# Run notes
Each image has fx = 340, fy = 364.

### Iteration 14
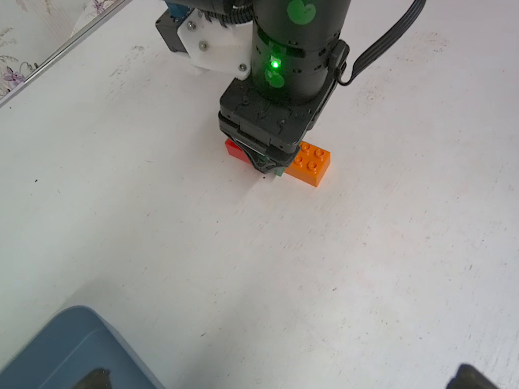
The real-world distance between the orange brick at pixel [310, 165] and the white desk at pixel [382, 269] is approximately 11.4cm.

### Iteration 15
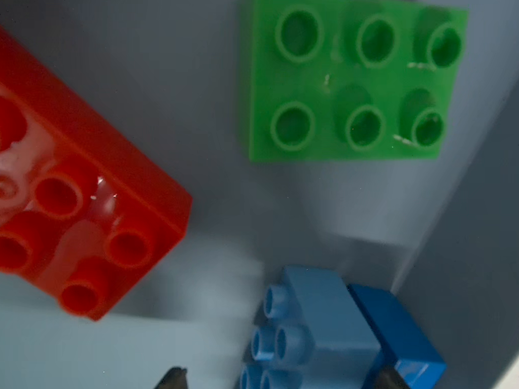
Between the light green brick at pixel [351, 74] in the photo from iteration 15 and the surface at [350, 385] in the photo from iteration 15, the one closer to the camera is the light green brick at pixel [351, 74] in the photo from iteration 15.

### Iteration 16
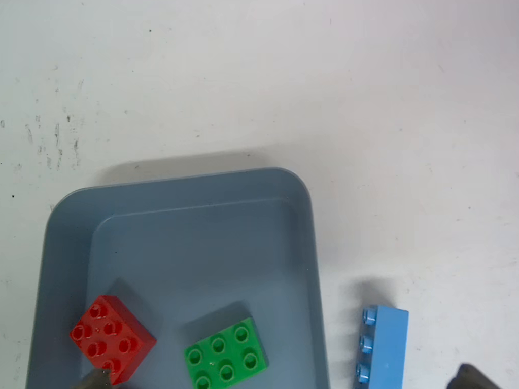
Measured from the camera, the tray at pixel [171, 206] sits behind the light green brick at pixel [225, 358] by 5.4cm.

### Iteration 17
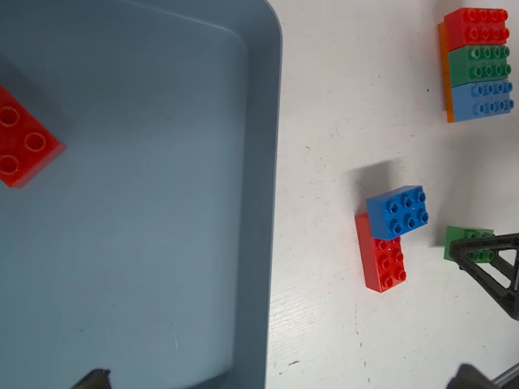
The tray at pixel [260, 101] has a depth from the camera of 24.2cm.
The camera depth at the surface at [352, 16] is 29.4cm.

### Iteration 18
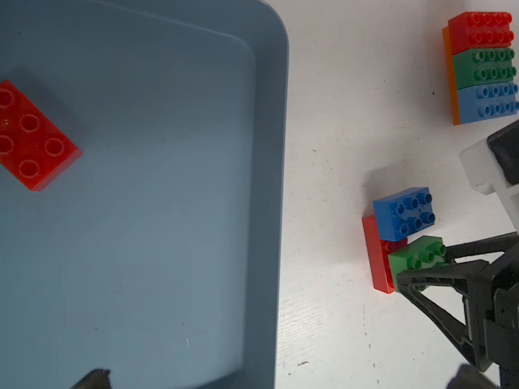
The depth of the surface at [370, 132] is 30.6cm.
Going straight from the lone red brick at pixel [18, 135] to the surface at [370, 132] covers 25.8cm.
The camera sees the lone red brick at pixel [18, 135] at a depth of 19.1cm.
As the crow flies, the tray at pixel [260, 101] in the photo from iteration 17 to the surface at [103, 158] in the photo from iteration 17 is 10.8cm.
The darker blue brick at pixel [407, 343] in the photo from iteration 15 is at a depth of 10.1cm.
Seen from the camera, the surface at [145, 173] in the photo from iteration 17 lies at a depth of 23.1cm.
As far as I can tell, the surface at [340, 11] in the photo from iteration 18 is 29.3cm from the camera.
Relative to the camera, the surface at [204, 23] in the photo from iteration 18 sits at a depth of 24.3cm.
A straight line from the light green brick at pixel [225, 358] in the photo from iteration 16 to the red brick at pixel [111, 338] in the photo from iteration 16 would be 8.0cm long.
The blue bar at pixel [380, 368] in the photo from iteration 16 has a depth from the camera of 20.2cm.
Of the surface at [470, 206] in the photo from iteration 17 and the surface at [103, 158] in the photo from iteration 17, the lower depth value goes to the surface at [103, 158] in the photo from iteration 17.
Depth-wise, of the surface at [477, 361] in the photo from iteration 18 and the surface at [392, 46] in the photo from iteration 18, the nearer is the surface at [477, 361] in the photo from iteration 18.
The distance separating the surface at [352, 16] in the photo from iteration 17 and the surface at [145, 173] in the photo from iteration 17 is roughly 21.5cm.
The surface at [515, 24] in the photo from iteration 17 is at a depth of 39.0cm.
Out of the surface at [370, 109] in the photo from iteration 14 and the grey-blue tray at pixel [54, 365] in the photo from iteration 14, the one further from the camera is the surface at [370, 109] in the photo from iteration 14.
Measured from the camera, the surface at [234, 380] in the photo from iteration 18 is 26.0cm away.
